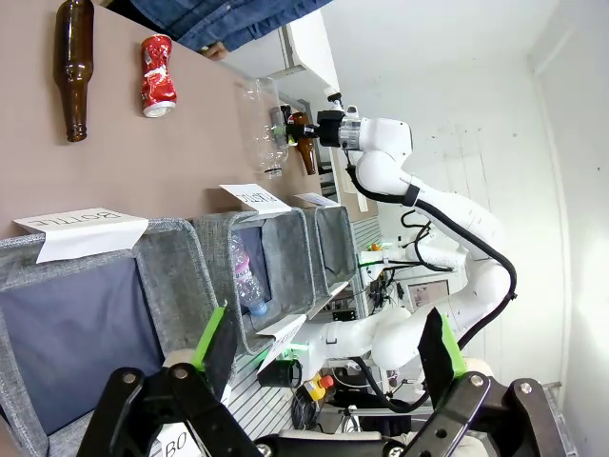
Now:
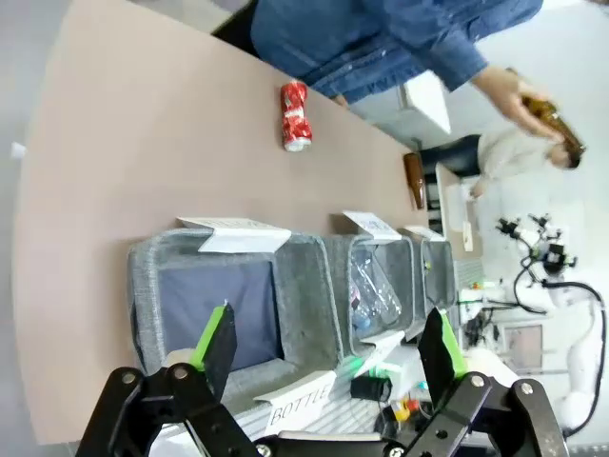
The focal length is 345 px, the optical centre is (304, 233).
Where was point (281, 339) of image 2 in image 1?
[162, 349]
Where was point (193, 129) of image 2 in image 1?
[29, 105]
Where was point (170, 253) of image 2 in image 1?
[9, 269]
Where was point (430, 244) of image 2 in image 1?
[324, 211]
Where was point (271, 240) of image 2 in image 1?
[124, 234]
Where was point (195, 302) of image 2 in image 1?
[49, 324]
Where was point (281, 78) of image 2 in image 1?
[141, 33]
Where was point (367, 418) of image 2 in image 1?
[282, 404]
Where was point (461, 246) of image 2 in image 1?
[357, 207]
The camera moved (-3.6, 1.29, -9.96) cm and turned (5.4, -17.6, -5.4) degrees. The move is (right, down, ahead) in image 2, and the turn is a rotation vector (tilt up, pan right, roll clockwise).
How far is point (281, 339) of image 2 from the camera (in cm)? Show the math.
In image 1: (162, 349)
Lens distortion: too large to triangulate
Depth ≈ 56.4 cm
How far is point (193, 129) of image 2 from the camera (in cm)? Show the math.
In image 1: (29, 105)
Lens distortion: too large to triangulate
Depth ≈ 48.6 cm
